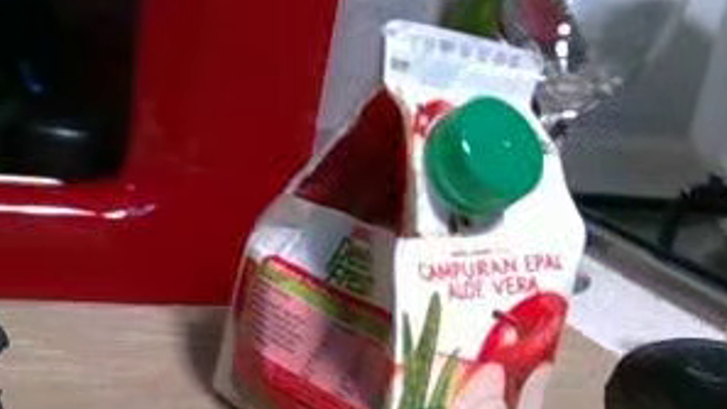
Which would take less wrapping paper to cover completely, the juice carton near (412, 265) or the green cap near (483, 148)?
Answer: the green cap
To drag the green cap near (483, 148) away from the centre of the photo, which way should it be pulled, right or left?
Answer: right
With only a small cloth at hand, which would be harder to cover completely, the juice carton near (412, 265) or the green cap near (483, 148)?
Answer: the juice carton
